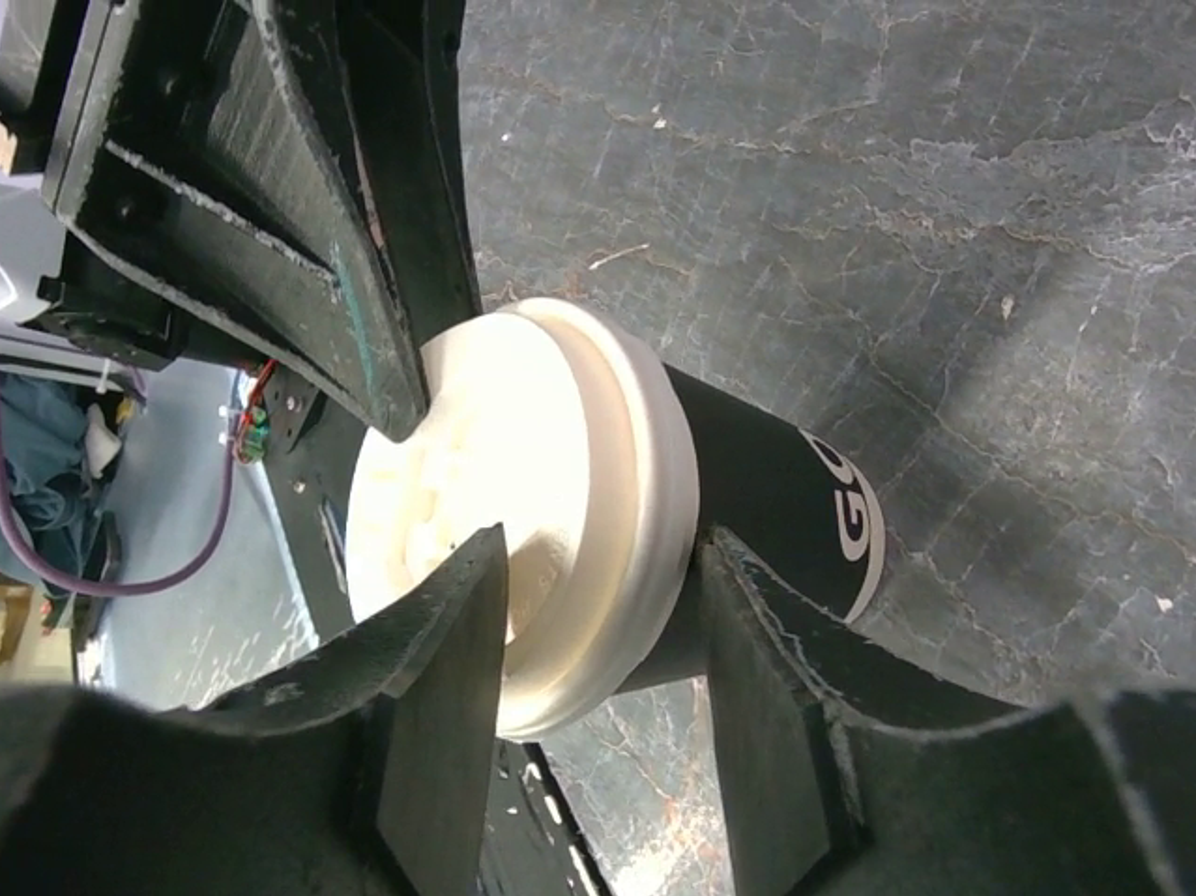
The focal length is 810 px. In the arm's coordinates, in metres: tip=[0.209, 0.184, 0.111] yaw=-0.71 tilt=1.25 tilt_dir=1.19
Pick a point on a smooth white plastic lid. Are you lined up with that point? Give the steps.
Smooth white plastic lid: at (547, 449)
Where the gripper would land if lowered vertically: (603, 542)
Error right in the image ≈ -0.001 m
Error up in the image ≈ 0.015 m
Image right, in the arm's axes = (cos(yaw), sin(yaw)) = (cos(-0.71), sin(-0.71)) = (0.758, -0.652)
Image up, in the arm's axes = (-sin(yaw), cos(yaw)) = (0.652, 0.758)
Move = error right × image right + error up × image up = -0.001 × (0.758, -0.652) + 0.015 × (0.652, 0.758) = (0.009, 0.012) m
Target = tip + move = (0.209, 0.184) + (0.009, 0.012) = (0.218, 0.196) m
Distance to move = √(0.009² + 0.012²) = 0.015 m
Lined up (within 0.02 m)? 0.015 < 0.02, so yes
